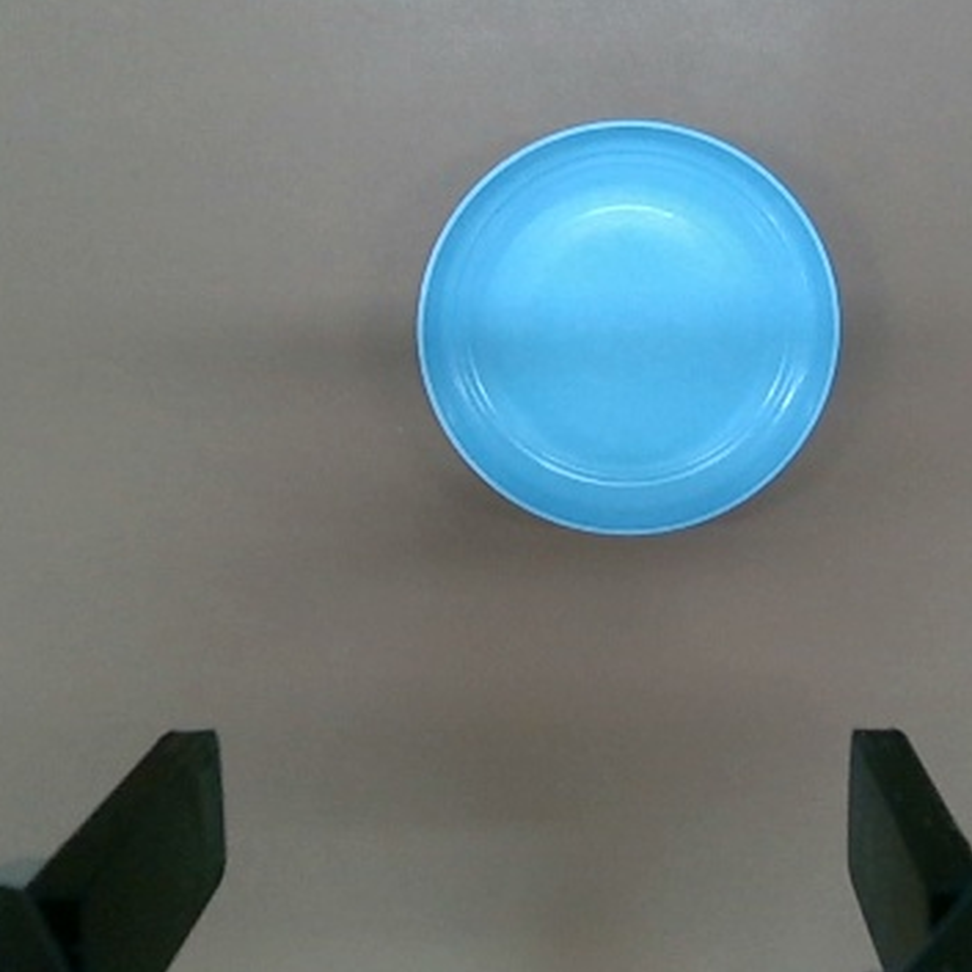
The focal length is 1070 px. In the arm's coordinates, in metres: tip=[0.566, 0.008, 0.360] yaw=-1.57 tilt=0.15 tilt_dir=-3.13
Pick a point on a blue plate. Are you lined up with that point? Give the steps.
Blue plate: pixel (631, 323)
Spot straight below the gripper: (583, 306)
Error right in the picture ≈ 0.024 m
Error up in the picture ≈ -0.009 m
Picture right, in the arm's axes = (cos(yaw), sin(yaw)) = (cos(-1.57), sin(-1.57)) = (0.001, -1.000)
Picture up, in the arm's axes = (-sin(yaw), cos(yaw)) = (1.000, 0.001)
Move = error right × picture right + error up × picture up = 0.024 × (0.001, -1.000) + (-0.009) × (1.000, 0.001) = (-0.009, -0.024) m
New position = tip + move = (0.566, 0.008) + (-0.009, -0.024) = (0.557, -0.016) m
Length of the move = √((-0.009)² + (-0.024)²) = 0.026 m
Lined up (within 0.02 m)? 0.026 ≥ 0.02, so no
